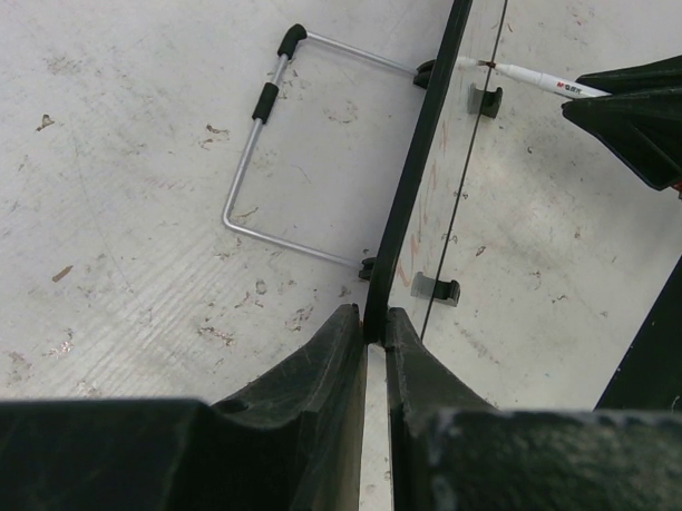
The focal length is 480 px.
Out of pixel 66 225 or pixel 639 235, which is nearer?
pixel 66 225

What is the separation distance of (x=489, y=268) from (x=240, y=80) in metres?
0.225

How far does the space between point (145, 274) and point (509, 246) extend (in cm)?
26.0

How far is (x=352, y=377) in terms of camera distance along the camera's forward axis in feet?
0.334

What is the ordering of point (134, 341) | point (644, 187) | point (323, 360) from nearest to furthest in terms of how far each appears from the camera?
point (323, 360)
point (134, 341)
point (644, 187)

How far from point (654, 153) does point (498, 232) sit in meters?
0.124

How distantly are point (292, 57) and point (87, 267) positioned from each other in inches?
7.60

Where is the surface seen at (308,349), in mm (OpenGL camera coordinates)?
(-7, -21, -107)

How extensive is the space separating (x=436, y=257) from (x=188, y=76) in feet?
0.680

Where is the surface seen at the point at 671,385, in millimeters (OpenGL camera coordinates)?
(285, -112, -385)

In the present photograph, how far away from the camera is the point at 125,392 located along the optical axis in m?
0.290

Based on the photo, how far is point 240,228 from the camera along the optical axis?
12.53 inches

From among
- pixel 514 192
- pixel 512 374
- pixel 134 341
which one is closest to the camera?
pixel 134 341

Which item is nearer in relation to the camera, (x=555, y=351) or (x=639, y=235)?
(x=555, y=351)

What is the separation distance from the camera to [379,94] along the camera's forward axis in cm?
36.3

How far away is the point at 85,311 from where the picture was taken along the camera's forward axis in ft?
0.960

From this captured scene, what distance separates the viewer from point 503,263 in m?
0.366

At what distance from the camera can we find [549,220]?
38.3cm

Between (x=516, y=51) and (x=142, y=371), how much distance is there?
0.378 metres

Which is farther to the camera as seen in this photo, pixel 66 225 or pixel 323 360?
pixel 66 225

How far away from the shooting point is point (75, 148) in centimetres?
30.6

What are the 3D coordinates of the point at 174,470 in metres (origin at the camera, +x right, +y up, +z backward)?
(-0.011, -0.014, -0.033)

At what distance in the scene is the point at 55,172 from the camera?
301 mm
